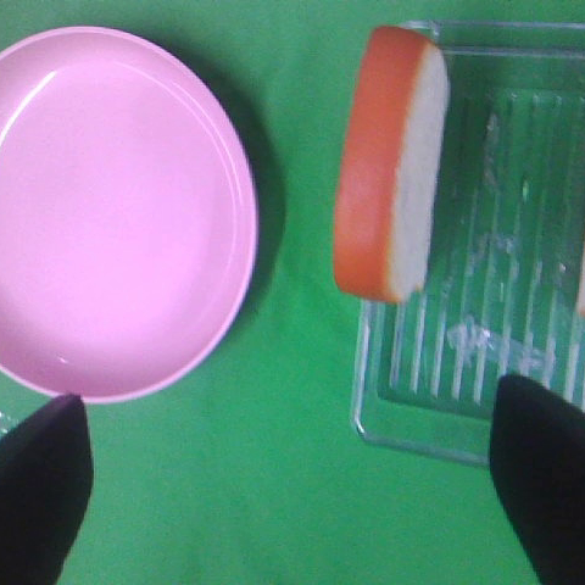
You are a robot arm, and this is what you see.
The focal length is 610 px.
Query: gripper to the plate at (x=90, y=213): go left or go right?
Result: Left
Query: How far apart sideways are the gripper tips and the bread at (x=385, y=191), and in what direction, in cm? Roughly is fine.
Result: 4 cm right
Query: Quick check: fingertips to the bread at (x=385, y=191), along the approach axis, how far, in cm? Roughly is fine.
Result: 11 cm
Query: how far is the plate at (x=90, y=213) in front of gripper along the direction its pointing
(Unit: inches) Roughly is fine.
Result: 10 in
